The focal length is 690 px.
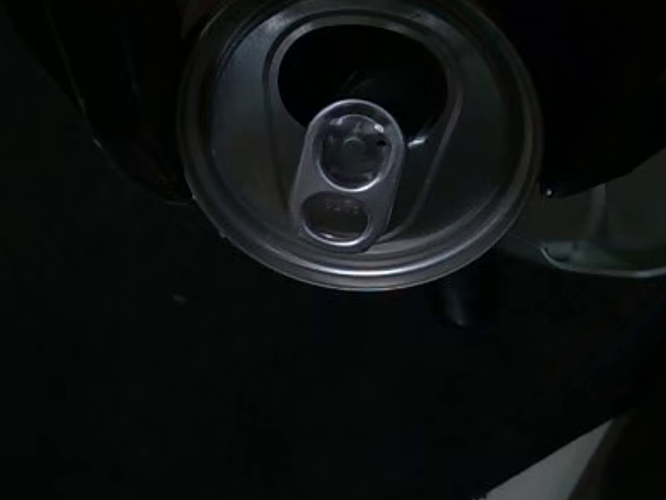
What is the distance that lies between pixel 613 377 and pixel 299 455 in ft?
0.960

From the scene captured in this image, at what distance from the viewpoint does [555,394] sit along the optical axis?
0.623 metres

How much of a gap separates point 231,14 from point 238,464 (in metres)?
0.579

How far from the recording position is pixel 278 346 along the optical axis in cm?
60.9

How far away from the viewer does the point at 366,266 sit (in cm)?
9.6

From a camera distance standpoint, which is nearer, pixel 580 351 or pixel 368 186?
pixel 368 186

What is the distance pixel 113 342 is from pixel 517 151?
1.864 feet

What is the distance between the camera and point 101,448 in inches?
23.66

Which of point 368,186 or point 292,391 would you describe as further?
point 292,391

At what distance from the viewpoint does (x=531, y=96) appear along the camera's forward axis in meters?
0.078

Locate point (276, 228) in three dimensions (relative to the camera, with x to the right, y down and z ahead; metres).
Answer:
(-0.008, -0.003, 0.093)

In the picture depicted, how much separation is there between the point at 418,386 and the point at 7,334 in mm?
368

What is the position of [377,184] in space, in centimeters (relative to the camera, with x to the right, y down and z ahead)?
(0.5, -0.7, 7.9)

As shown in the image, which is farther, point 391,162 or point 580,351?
point 580,351

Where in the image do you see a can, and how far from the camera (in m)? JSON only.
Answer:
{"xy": [356, 131], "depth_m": 0.079}

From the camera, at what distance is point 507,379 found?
620 mm

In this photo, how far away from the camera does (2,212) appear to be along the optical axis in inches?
23.51

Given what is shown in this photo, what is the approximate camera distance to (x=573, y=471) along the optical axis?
625 mm
